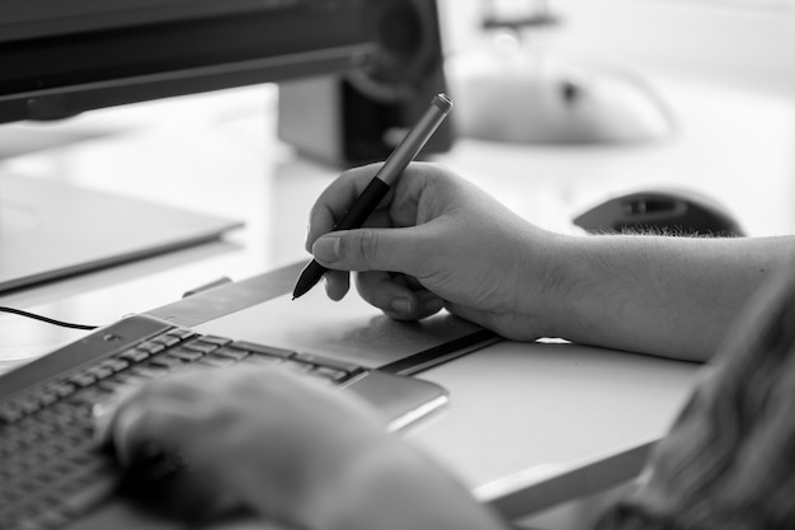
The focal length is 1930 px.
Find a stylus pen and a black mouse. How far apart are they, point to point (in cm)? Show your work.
Stylus pen: pixel (381, 183), depth ≈ 104.2 cm
Black mouse: pixel (661, 215), depth ≈ 119.9 cm
Gap across the image ≈ 17.3 cm
Depth gap = 119.9 − 104.2 = 15.7 cm
Straight-line distance = √(gap across the image² + depth gap²) = √(17.3² + 15.7²) = 23.4 cm
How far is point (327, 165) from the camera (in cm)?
145.5
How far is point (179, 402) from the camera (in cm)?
82.3
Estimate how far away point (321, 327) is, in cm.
101.2
